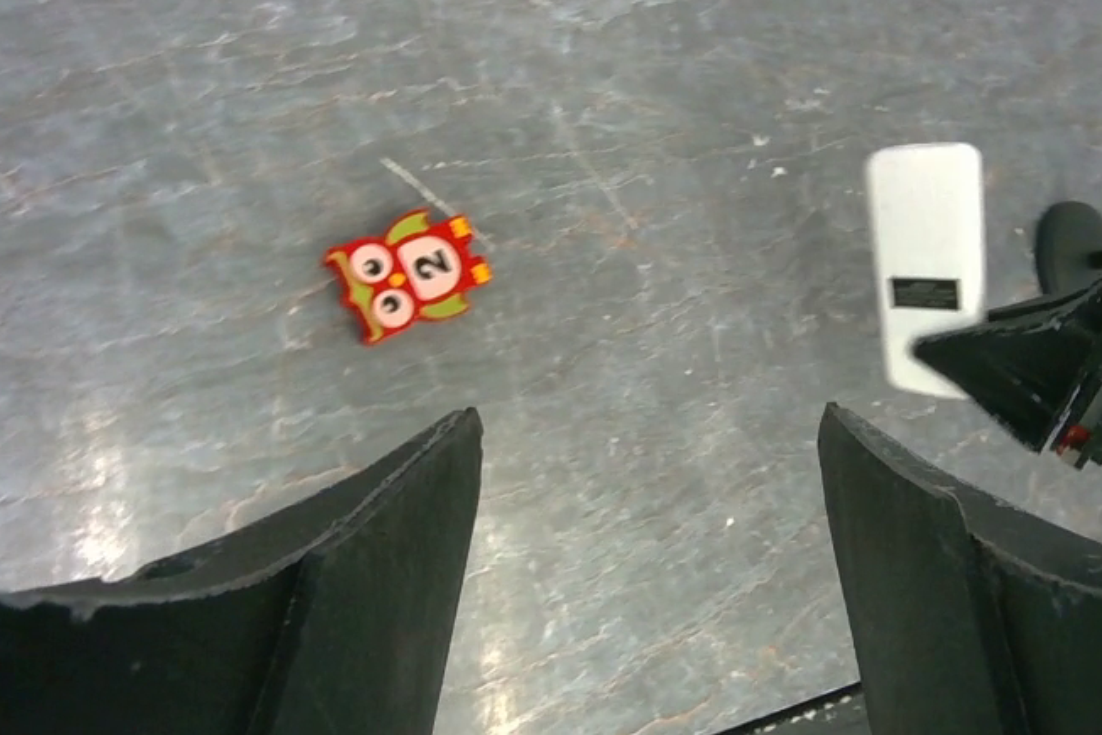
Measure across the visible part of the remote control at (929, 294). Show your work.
Real size ≈ 13.2 cm
Opposite edges: (922, 145), (934, 396)
Apparent size = √((934 − 922)² + (396 − 145)²) = 251 px
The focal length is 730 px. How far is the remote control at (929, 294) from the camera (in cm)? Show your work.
Distance from the camera = focal length × real size / apparent size = 730 × 13.2 / 251 = 38.4 cm
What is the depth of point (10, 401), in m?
0.284
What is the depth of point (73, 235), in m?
0.298
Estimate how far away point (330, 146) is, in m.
0.352
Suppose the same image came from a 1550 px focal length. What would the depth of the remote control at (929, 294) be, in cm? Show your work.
Distance from the camera = focal length × real size / apparent size = 1550 × 13.2 / 251 = 81.5 cm
